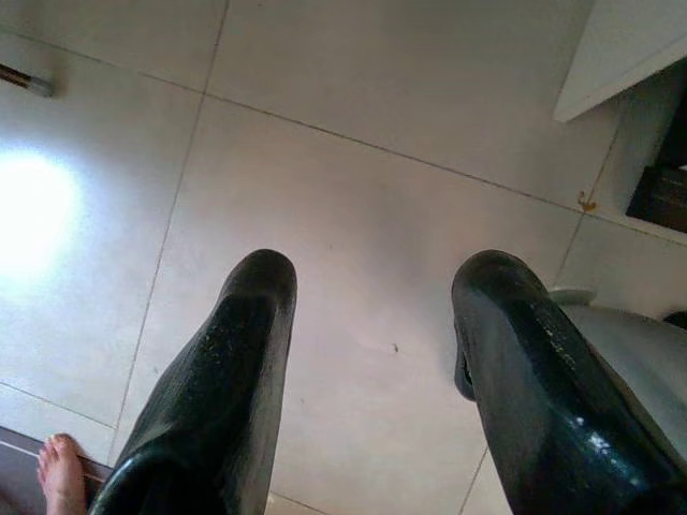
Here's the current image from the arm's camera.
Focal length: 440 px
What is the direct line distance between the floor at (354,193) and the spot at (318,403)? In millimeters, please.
326 mm

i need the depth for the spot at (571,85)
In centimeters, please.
54.8 cm

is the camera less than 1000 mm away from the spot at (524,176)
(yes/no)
Yes

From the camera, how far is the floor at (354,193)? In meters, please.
0.623 m

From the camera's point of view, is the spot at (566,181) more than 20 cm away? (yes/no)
Yes

